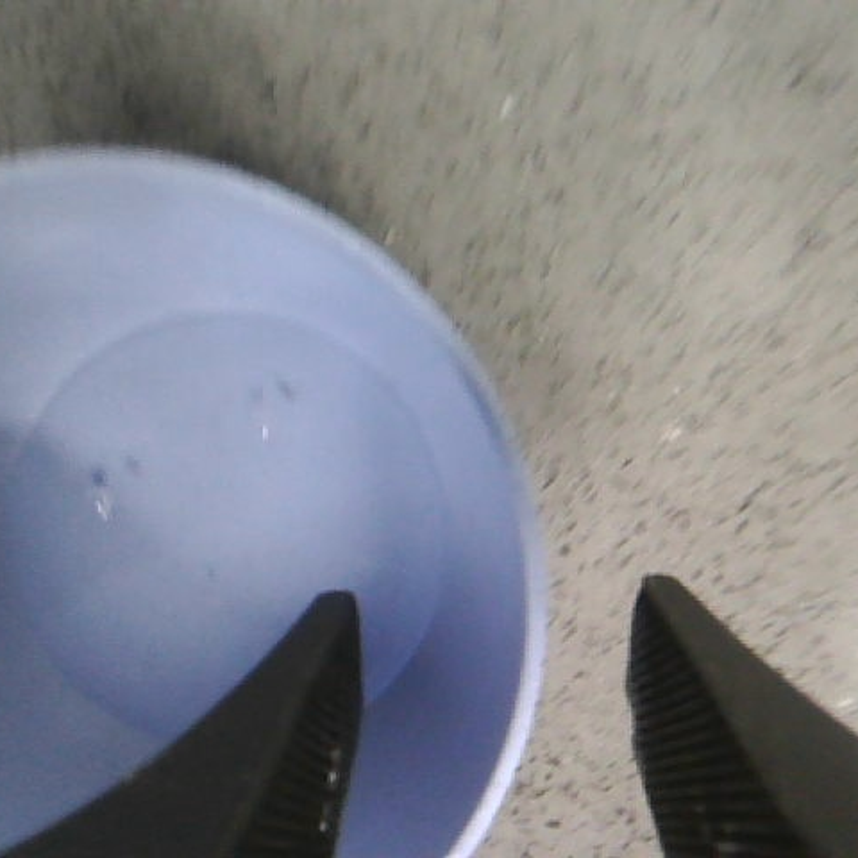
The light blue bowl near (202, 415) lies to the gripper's left.
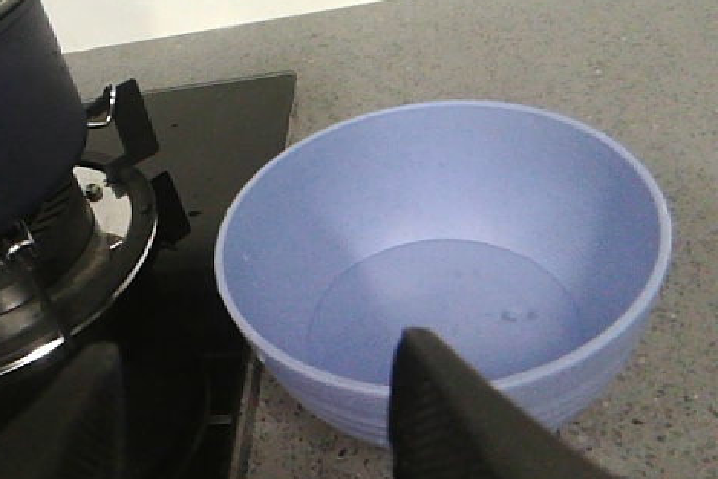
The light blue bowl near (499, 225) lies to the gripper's right.
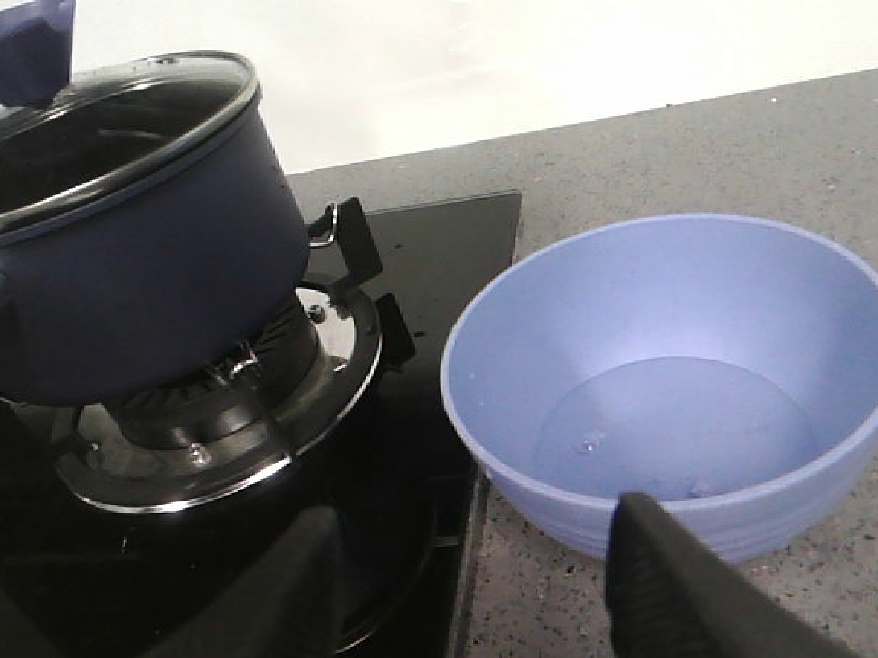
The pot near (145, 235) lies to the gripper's left.
